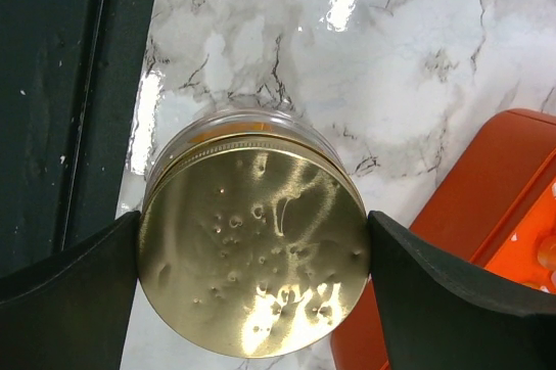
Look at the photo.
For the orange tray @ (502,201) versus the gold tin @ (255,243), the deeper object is the orange tray.
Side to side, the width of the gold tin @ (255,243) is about 7.4 centimeters.
